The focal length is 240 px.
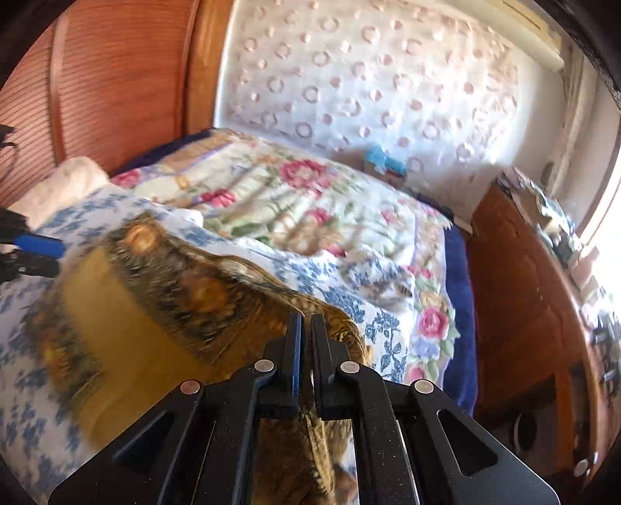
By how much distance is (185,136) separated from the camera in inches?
42.85

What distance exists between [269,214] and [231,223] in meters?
0.132

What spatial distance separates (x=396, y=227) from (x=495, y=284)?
2.766 feet

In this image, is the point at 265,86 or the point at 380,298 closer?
the point at 380,298

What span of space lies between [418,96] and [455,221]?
1.008 m

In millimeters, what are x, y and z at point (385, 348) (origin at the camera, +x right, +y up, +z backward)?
(81, -90, -218)

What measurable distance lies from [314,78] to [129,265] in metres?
1.889

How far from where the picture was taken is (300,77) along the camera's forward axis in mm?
1472

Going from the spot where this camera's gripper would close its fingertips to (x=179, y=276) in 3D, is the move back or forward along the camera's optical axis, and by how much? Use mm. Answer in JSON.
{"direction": "forward", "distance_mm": 50}

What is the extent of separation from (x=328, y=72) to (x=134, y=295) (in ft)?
6.227

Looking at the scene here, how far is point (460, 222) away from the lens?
1645 mm

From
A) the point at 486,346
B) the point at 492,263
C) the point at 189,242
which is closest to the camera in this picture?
the point at 189,242

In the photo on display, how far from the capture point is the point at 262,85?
159.8 centimetres

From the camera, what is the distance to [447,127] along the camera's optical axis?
131.6cm

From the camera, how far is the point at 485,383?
2.678 feet

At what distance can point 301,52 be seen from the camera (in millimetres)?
1326

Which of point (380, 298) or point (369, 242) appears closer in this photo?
point (380, 298)

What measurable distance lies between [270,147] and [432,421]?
1.317 metres

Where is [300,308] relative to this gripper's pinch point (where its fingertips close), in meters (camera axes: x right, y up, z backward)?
(-0.004, 0.001, -0.039)

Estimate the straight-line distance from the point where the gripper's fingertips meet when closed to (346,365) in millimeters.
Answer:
54

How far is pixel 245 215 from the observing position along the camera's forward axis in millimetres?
732

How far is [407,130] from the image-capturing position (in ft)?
4.875

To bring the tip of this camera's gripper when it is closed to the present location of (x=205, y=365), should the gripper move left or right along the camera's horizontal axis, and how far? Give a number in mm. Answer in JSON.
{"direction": "left", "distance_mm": 68}

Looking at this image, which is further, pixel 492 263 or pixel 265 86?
pixel 265 86

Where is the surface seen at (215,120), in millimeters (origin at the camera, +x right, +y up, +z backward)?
(-865, 1327, -1917)

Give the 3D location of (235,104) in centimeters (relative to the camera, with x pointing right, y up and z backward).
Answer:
(-63.3, 139.0, -177.9)

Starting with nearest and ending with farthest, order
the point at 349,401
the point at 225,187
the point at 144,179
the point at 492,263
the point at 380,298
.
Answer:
the point at 349,401, the point at 380,298, the point at 144,179, the point at 225,187, the point at 492,263
